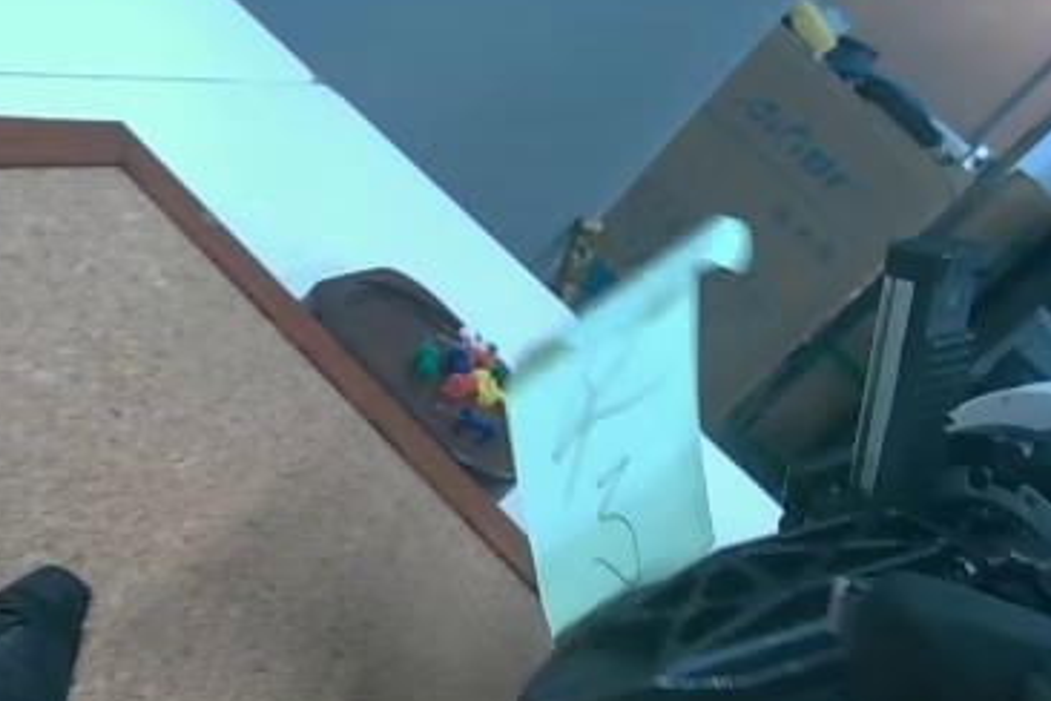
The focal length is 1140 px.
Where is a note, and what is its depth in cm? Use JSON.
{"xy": [613, 438], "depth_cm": 18.6}
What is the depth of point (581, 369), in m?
0.18
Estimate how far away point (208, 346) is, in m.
0.28
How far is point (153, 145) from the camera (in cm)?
34.4
